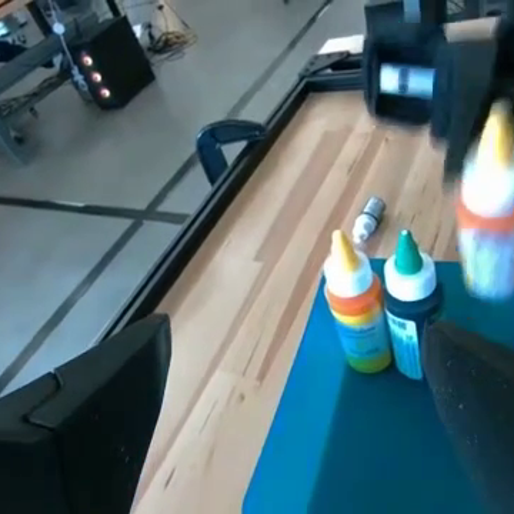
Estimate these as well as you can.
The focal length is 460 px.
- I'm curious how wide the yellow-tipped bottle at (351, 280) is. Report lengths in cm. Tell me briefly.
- To grasp the yellow-tipped bottle at (351, 280), the gripper must open about 3.1cm.
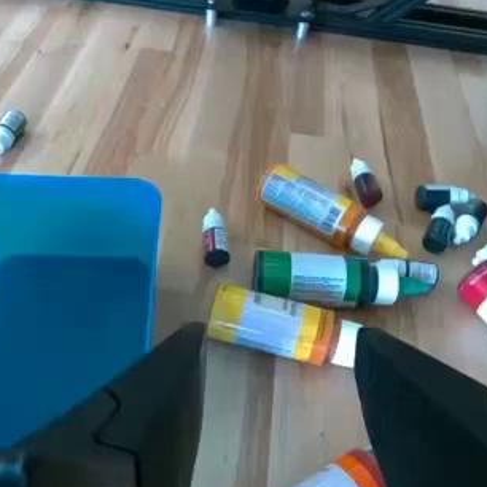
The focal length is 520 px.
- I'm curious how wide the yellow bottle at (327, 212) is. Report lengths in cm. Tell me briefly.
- To grasp the yellow bottle at (327, 212), the gripper must open about 3.3cm.
